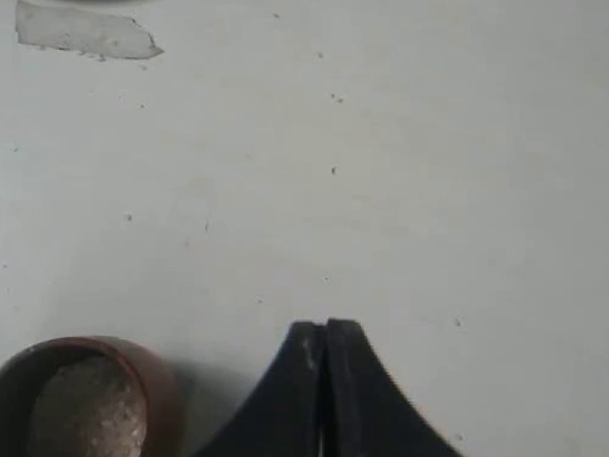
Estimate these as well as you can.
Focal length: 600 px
Tell me how far into the scene point (444, 127) sits, measured from the camera. Reply in plain English.
Point (444, 127) sits about 35.5 cm away.

How much is the distance from point (179, 21) to point (108, 85)? Reply in plain English.
Close to 6.0 cm.

What depth does the camera see point (179, 21) at? Reply in plain English.
37.0 cm or so.

Distance from camera to point (108, 85): does it exceed 20 cm?
yes

